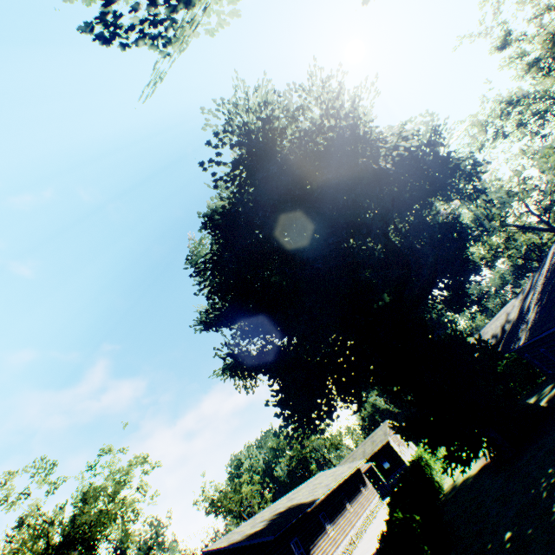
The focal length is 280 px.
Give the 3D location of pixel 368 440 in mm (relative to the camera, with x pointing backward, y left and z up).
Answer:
(-45938, -15001, -27060)

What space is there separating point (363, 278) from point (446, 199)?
766 cm

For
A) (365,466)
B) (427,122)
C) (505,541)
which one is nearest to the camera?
(505,541)

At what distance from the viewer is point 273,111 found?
61.2 feet

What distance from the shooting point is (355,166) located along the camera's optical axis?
511 inches

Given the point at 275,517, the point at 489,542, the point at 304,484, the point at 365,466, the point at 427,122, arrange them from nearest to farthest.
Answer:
the point at 489,542 < the point at 427,122 < the point at 275,517 < the point at 304,484 < the point at 365,466

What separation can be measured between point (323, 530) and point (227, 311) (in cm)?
2016

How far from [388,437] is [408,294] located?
30239 mm

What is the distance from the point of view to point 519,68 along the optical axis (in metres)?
25.5

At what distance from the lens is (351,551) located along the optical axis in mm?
23734

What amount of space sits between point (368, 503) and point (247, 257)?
30.7m

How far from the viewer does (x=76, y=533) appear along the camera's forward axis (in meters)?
24.3

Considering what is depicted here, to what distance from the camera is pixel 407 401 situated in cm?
2100

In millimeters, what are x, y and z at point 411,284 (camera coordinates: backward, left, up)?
(-24688, -11919, -579)

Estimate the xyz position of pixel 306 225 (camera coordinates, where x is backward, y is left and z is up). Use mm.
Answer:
(-16219, -1698, 3016)

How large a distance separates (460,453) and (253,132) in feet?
68.6

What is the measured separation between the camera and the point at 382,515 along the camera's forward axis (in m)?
27.9

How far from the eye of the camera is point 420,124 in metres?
20.5

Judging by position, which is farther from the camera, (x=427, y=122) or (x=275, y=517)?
(x=275, y=517)

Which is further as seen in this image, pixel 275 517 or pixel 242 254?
pixel 275 517

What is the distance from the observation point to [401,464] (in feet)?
130

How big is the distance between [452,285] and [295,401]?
1597 centimetres

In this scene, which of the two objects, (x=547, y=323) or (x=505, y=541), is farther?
(x=505, y=541)
